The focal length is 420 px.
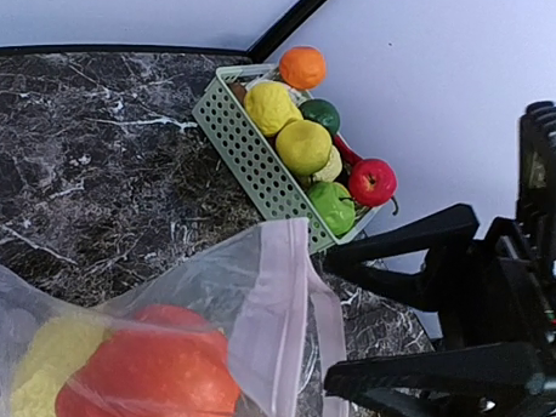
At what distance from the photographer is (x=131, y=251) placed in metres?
0.416

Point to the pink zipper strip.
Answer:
[287, 300]

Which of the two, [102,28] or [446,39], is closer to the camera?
[102,28]

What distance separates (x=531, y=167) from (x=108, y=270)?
14.58 inches

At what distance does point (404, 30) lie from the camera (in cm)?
69.8

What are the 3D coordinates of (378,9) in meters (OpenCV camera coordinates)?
(0.189, -0.379, 0.714)

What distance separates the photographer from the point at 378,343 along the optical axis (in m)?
0.621

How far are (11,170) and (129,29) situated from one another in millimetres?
317

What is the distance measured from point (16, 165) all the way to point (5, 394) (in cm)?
22.5

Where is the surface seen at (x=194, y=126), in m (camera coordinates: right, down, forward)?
(-0.120, -0.118, 0.587)

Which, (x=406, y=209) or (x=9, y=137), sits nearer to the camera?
(x=9, y=137)

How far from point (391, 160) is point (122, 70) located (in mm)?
509

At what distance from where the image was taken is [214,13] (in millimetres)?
661

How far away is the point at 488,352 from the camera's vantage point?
13.5 cm

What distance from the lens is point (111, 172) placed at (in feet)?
1.466

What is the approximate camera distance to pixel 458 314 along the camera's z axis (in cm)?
20.4

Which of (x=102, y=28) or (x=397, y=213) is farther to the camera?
(x=397, y=213)

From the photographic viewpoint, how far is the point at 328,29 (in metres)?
0.781
